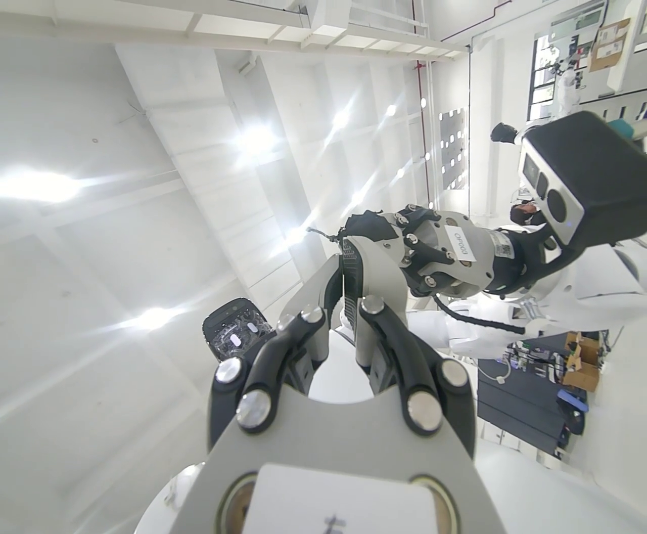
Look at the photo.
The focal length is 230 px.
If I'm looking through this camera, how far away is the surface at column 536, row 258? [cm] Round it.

18

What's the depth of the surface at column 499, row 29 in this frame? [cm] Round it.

536

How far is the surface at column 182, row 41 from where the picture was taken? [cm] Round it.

309

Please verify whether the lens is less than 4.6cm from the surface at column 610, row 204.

nope

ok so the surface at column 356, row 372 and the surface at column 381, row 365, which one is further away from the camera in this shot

surface at column 356, row 372

